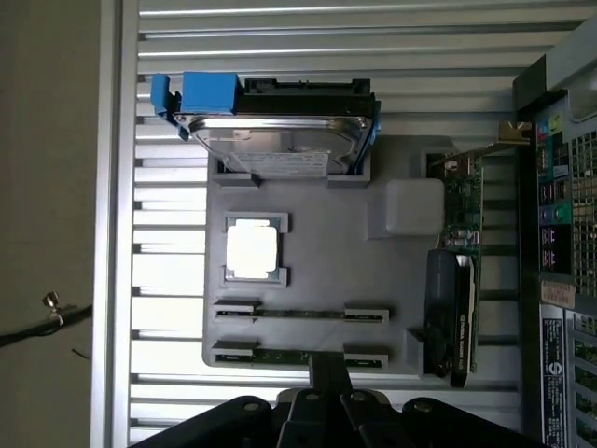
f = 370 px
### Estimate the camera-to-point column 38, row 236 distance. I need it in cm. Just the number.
132.3

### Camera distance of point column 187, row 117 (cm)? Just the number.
18.3

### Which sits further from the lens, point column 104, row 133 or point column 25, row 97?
point column 25, row 97

